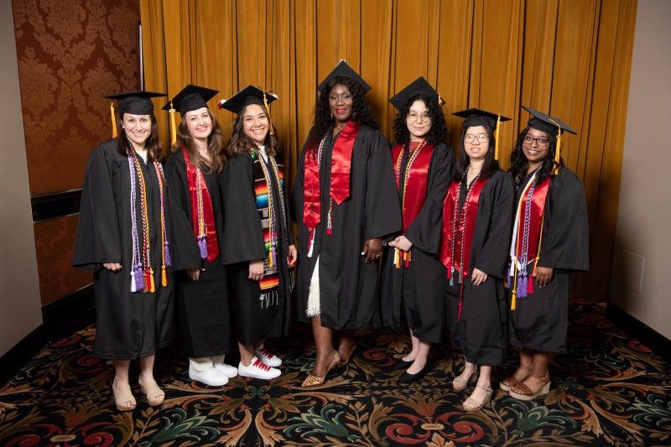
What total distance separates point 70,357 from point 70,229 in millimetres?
965

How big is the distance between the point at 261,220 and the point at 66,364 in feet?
5.36

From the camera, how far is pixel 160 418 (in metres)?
2.62

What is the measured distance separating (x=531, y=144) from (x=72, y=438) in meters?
2.74

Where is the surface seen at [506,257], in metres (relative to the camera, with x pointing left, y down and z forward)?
(-0.89, 0.18, 2.65)

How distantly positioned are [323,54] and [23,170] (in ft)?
7.18

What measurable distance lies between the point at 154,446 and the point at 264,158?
1.59 m

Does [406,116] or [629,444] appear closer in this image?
[629,444]

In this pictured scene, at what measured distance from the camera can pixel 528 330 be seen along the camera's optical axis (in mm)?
2715

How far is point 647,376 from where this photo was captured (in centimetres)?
311

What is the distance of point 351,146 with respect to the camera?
9.46 feet

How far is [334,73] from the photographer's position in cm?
294

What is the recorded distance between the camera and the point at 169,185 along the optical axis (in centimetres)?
275

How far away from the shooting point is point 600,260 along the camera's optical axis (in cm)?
425

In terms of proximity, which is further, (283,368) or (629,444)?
(283,368)

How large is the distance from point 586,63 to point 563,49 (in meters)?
0.21

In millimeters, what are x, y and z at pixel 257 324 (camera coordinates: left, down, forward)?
(458, 600, 2994)

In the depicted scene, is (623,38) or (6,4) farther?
(623,38)

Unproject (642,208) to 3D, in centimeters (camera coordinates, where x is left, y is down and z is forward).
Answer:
(-225, -11, 373)

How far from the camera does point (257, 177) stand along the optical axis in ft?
9.41

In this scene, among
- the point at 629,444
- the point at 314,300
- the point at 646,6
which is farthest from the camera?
the point at 646,6

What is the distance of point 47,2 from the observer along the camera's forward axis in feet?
11.2

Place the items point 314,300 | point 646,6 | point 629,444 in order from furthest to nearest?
point 646,6, point 314,300, point 629,444
